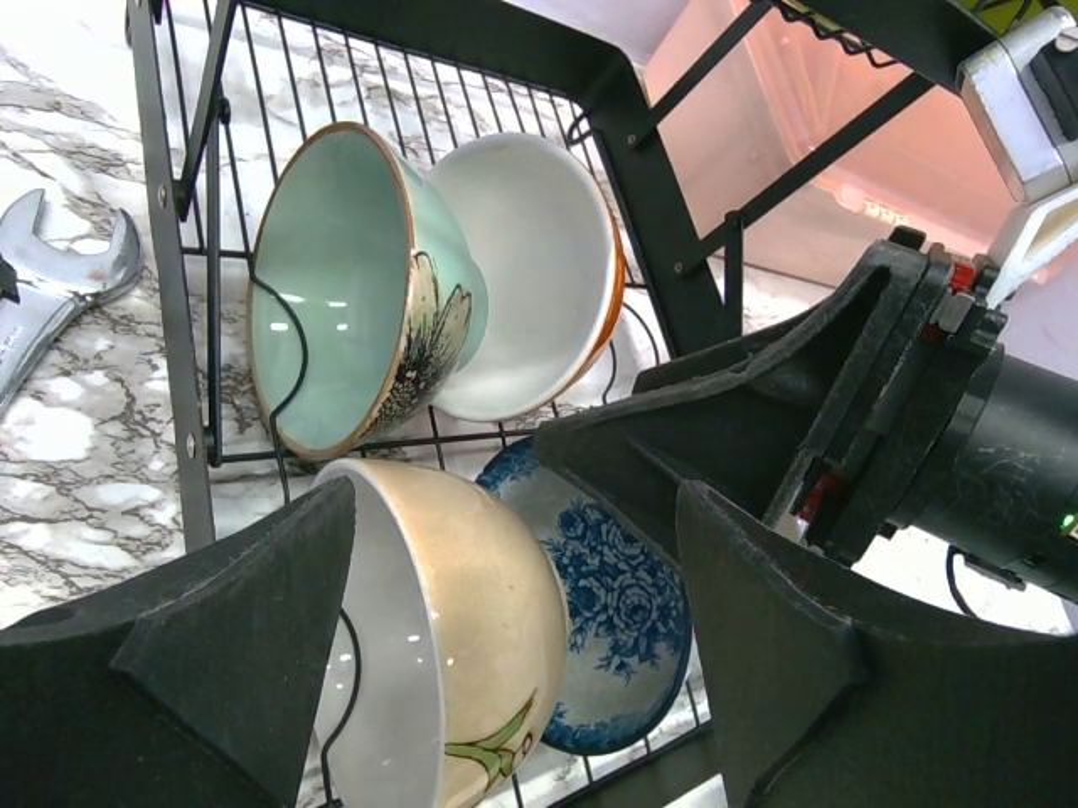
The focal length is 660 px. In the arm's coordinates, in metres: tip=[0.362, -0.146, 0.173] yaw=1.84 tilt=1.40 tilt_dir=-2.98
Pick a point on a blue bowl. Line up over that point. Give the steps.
Blue bowl: pixel (630, 579)
Where the gripper would land: (441, 540)
Error right in the picture ≈ 0.095 m
Error up in the picture ≈ 0.009 m, after correcting for the viewing angle (in raw pixels, the point is below the landing spot)
Picture right, in the arm's axes = (cos(yaw), sin(yaw)) = (cos(1.84), sin(1.84)) = (-0.266, 0.964)
Picture up, in the arm's axes = (-sin(yaw), cos(yaw)) = (-0.964, -0.266)
Move = error right × picture right + error up × picture up = 0.095 × (-0.266, 0.964) + 0.009 × (-0.964, -0.266) = (-0.034, 0.089) m
Target = tip + move = (0.362, -0.146) + (-0.034, 0.089) = (0.328, -0.057) m
Distance to move = √((-0.034)² + 0.089²) = 0.095 m
Already lined up (within 0.02 m)? 0.095 ≥ 0.02, so no
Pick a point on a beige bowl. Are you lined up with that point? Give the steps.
Beige bowl: pixel (455, 598)
Where the gripper would land: (441, 540)
Error right in the picture ≈ 0.004 m
Error up in the picture ≈ -0.016 m
Picture right, in the arm's axes = (cos(yaw), sin(yaw)) = (cos(1.84), sin(1.84)) = (-0.266, 0.964)
Picture up, in the arm's axes = (-sin(yaw), cos(yaw)) = (-0.964, -0.266)
Move = error right × picture right + error up × picture up = 0.004 × (-0.266, 0.964) + (-0.016) × (-0.964, -0.266) = (0.014, 0.008) m
Target = tip + move = (0.362, -0.146) + (0.014, 0.008) = (0.376, -0.138) m
Distance to move = √(0.014² + 0.008²) = 0.016 m
Lined up (within 0.02 m)? 0.016 < 0.02, so yes
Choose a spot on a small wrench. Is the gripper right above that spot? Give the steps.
Small wrench: pixel (58, 285)
Where the gripper would land: (441, 540)
Error right in the picture ≈ -0.121 m
Error up in the picture ≈ 0.110 m
Picture right, in the arm's axes = (cos(yaw), sin(yaw)) = (cos(1.84), sin(1.84)) = (-0.266, 0.964)
Picture up, in the arm's axes = (-sin(yaw), cos(yaw)) = (-0.964, -0.266)
Move = error right × picture right + error up × picture up = -0.121 × (-0.266, 0.964) + 0.110 × (-0.964, -0.266) = (-0.074, -0.146) m
Target = tip + move = (0.362, -0.146) + (-0.074, -0.146) = (0.288, -0.292) m
Distance to move = √((-0.074)² + (-0.146)²) = 0.164 m
Lined up (within 0.02 m)? 0.164 ≥ 0.02, so no
